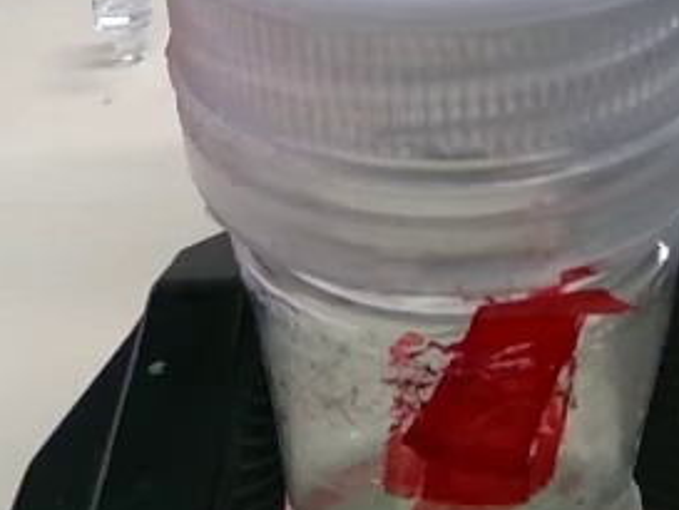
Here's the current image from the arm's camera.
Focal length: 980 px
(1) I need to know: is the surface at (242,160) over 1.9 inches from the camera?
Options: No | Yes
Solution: Yes
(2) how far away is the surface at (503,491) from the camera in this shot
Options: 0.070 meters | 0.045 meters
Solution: 0.070 meters
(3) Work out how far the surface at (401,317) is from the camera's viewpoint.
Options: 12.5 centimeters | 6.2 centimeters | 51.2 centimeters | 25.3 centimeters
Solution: 6.2 centimeters
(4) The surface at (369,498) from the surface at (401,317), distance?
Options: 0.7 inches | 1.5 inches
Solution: 0.7 inches
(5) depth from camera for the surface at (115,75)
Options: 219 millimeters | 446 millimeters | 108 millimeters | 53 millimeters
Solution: 446 millimeters
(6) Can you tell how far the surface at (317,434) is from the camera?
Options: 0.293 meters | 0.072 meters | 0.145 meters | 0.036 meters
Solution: 0.072 meters
